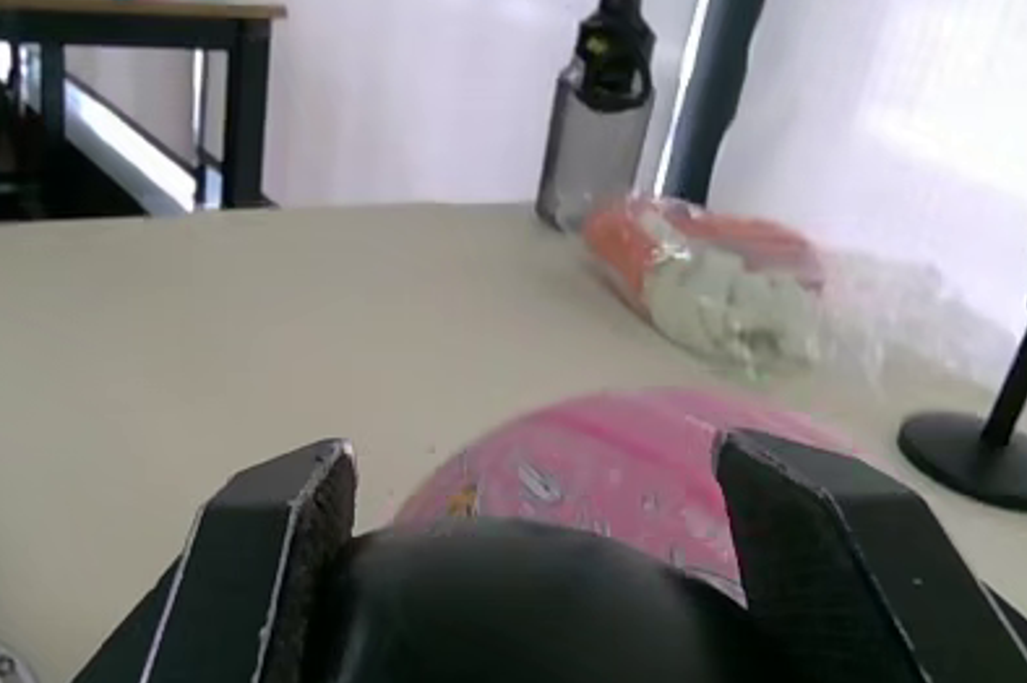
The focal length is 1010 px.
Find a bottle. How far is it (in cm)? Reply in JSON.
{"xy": [606, 92], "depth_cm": 88.0}
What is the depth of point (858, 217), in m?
0.970
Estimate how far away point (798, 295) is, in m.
0.694
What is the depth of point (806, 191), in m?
1.015
